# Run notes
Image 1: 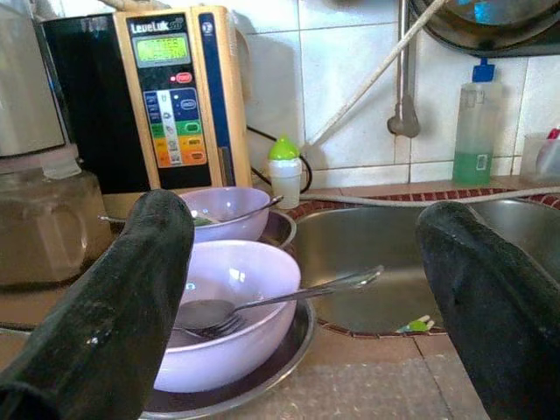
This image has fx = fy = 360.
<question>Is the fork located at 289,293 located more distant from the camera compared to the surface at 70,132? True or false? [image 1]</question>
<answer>False.</answer>
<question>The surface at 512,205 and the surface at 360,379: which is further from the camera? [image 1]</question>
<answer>That's the surface at 512,205.</answer>
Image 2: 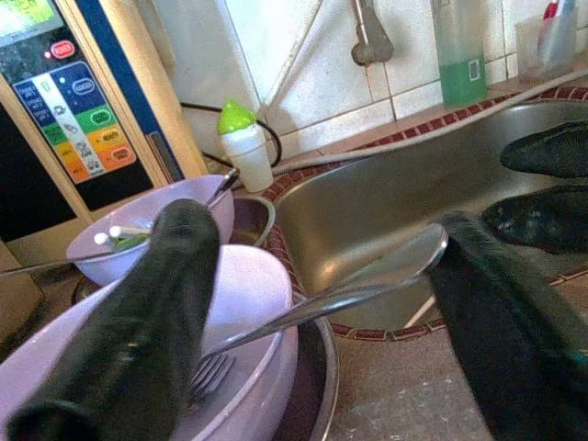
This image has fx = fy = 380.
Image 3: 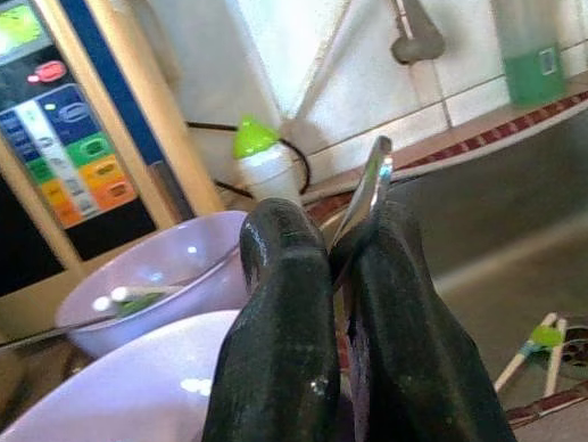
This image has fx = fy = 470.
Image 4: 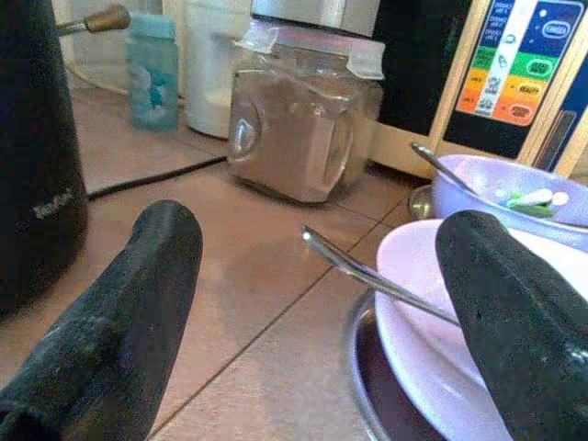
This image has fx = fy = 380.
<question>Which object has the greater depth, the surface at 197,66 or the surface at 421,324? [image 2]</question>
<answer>That's the surface at 197,66.</answer>
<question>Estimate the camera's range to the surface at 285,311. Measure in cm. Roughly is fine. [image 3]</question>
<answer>About 6 cm.</answer>
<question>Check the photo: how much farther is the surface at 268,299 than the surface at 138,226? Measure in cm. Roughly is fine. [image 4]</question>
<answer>The surface at 268,299 is 14 cm farther back.</answer>
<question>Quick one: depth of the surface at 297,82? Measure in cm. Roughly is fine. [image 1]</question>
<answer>It's 59 cm away.</answer>
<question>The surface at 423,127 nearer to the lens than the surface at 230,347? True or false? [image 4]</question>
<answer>False.</answer>
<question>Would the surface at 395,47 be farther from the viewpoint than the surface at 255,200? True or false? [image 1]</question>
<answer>True.</answer>
